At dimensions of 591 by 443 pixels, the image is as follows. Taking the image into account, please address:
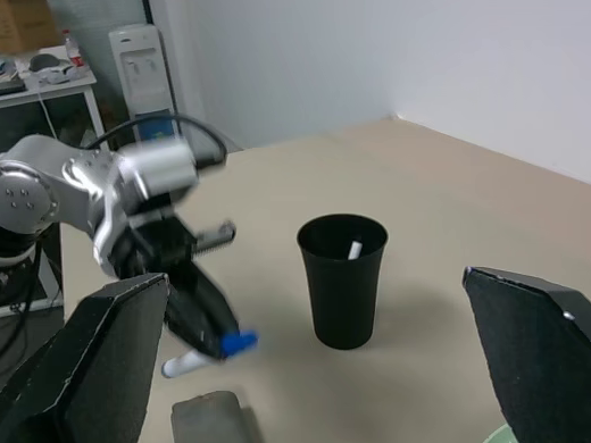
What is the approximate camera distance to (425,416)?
1.182 ft

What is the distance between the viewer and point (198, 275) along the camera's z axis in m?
0.29

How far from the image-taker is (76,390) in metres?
0.06

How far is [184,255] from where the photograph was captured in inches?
11.30

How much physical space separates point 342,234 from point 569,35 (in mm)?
487

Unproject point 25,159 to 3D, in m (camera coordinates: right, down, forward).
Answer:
(-0.202, -0.047, 0.323)

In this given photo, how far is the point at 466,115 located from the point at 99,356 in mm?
894

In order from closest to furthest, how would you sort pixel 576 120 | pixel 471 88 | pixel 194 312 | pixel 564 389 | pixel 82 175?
pixel 564 389
pixel 194 312
pixel 82 175
pixel 576 120
pixel 471 88

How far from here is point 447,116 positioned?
0.91 m

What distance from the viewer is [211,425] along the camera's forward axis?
34.0 centimetres

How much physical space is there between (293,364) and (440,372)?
5.14 inches

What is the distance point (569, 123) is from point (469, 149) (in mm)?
168

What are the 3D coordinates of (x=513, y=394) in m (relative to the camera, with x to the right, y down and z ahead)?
(0.041, 0.033, 0.086)

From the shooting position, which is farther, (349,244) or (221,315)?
(349,244)

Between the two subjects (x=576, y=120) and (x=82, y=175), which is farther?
(x=576, y=120)

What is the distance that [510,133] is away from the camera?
78.6 cm

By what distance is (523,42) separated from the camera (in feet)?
2.38

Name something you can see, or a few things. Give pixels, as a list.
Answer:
- cup (341, 279)
